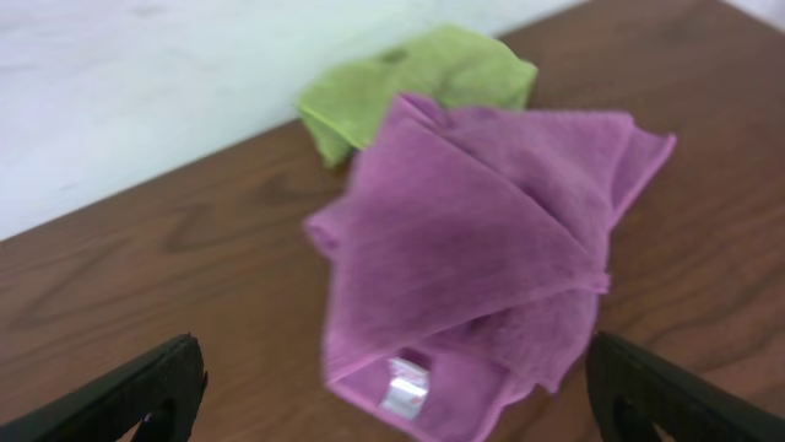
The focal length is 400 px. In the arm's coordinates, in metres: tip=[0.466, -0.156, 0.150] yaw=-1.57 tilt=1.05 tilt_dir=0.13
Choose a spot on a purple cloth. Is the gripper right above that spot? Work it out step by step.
Purple cloth: pixel (461, 233)
Going straight down, the gripper lands at: (450, 439)
Offset right in the picture ≈ 0.019 m
Offset up in the picture ≈ 0.091 m
Picture right, in the arm's axes = (cos(yaw), sin(yaw)) = (cos(-1.57), sin(-1.57)) = (0.001, -1.000)
Picture up, in the arm's axes = (-sin(yaw), cos(yaw)) = (1.000, 0.001)
Move = offset right × picture right + offset up × picture up = 0.019 × (0.001, -1.000) + 0.091 × (1.000, 0.001) = (0.091, -0.019) m
Goal = tip + move = (0.466, -0.156) + (0.091, -0.019) = (0.557, -0.175) m
Distance to move = √(0.091² + (-0.019)²) = 0.093 m
Lined up (within 0.02 m)? 0.093 ≥ 0.02, so no
